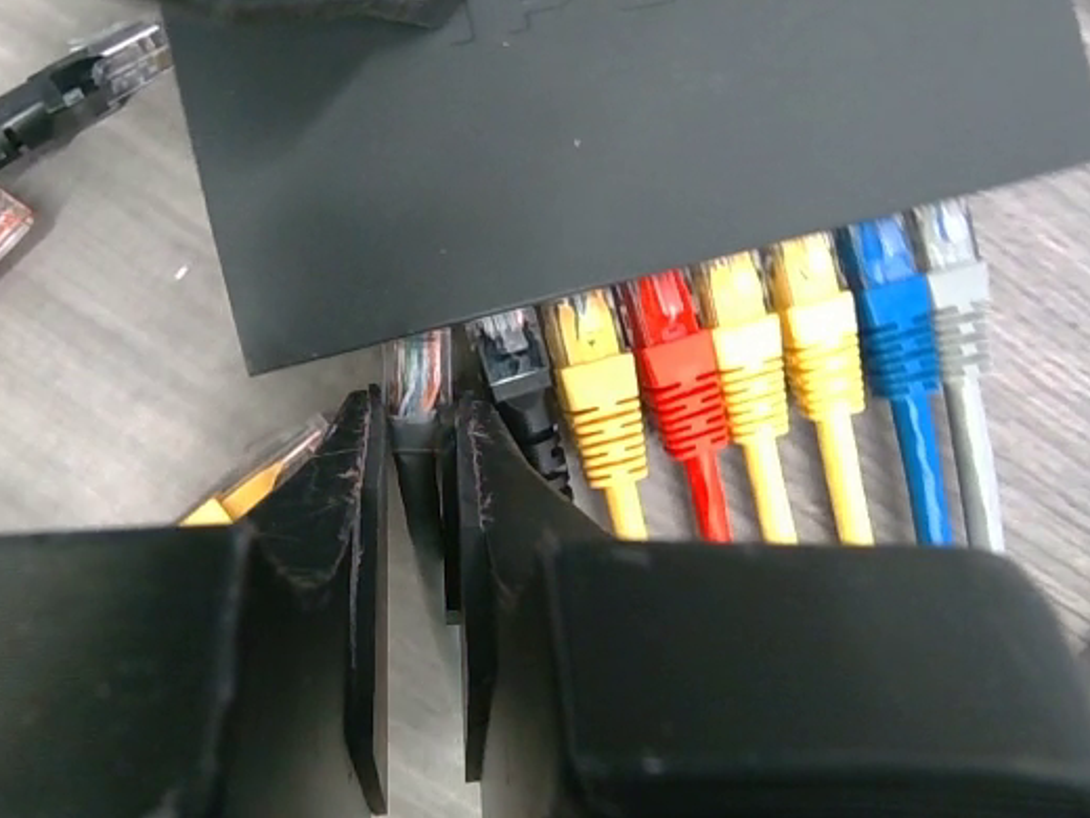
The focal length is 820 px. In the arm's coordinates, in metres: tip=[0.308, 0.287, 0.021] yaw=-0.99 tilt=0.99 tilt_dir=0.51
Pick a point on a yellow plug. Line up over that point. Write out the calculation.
Yellow plug: pixel (596, 366)
Spot straight below the gripper: (427, 421)
Gap right in the picture ≈ 0.028 m
Gap up in the picture ≈ 0.009 m
Picture right, in the arm's axes = (cos(yaw), sin(yaw)) = (cos(-0.99), sin(-0.99)) = (0.549, -0.836)
Picture up, in the arm's axes = (-sin(yaw), cos(yaw)) = (0.836, 0.549)
Move = gap right × picture right + gap up × picture up = 0.028 × (0.549, -0.836) + 0.009 × (0.836, 0.549) = (0.023, -0.018) m
New position = tip + move = (0.308, 0.287) + (0.023, -0.018) = (0.331, 0.269) m
Length of the move = √(0.023² + (-0.018)²) = 0.029 m
Lined up to begin with (within 0.02 m)? 0.029 ≥ 0.02, so no
